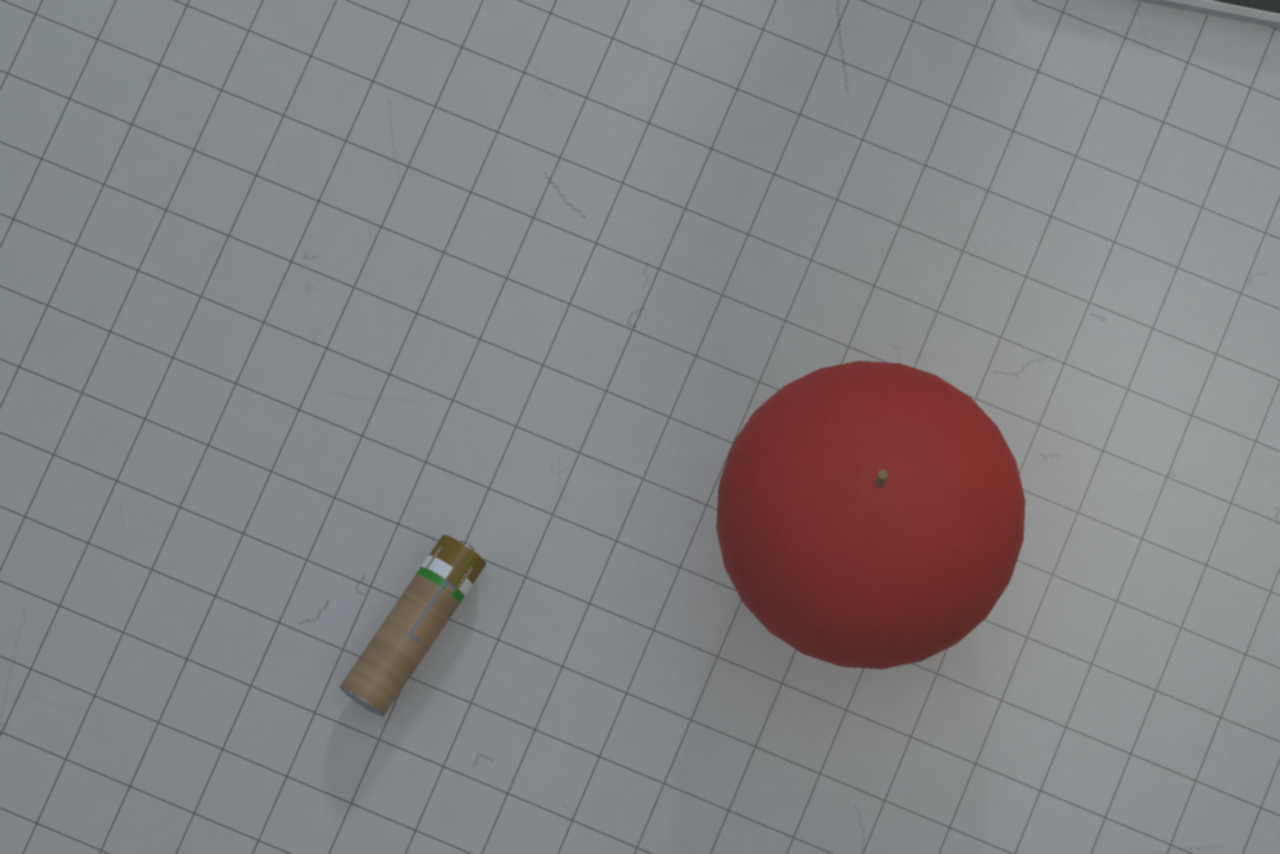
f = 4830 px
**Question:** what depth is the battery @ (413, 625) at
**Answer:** 1.29 meters

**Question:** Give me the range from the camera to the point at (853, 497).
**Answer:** 1.23 meters

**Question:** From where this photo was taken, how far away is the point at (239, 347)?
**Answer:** 1.32 meters

